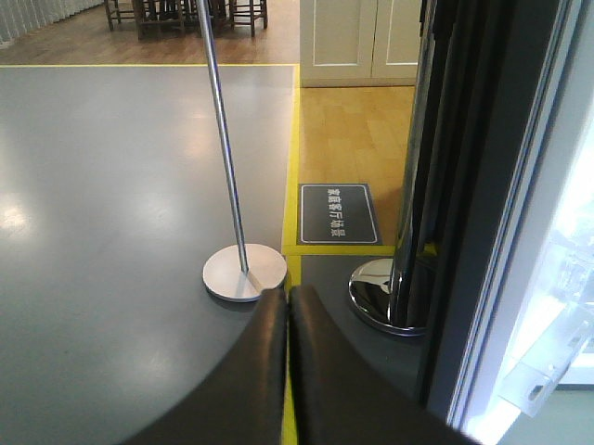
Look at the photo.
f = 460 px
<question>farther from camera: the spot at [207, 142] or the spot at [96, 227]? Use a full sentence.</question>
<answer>Between the spot at [207, 142] and the spot at [96, 227], the greater distance from the camera belongs to the spot at [207, 142].</answer>
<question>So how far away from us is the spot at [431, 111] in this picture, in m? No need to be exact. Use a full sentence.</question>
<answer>In this image, the depth of the spot at [431, 111] is roughly 1.1 meters.</answer>
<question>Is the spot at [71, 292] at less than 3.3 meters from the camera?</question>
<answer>Yes</answer>
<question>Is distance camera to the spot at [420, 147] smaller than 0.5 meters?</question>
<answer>No</answer>
